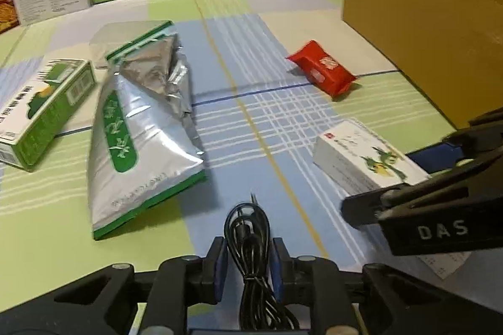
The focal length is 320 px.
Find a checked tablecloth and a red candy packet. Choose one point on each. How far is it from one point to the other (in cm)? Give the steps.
Checked tablecloth: pixel (256, 110), depth ≈ 26.1 cm
Red candy packet: pixel (322, 68), depth ≈ 27.5 cm
Difference across the image ≈ 7.4 cm
Depth difference = 27.5 - 26.1 = 1.4 cm
Straight-line distance = √(difference across the image² + depth difference²) = √(7.4² + 1.4²) = 7.5 cm
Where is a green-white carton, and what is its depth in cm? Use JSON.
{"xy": [36, 115], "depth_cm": 20.6}
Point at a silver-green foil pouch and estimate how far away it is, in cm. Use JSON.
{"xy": [138, 136], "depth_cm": 18.7}
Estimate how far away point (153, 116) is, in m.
0.194
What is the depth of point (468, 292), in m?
0.156
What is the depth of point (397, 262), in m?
0.172
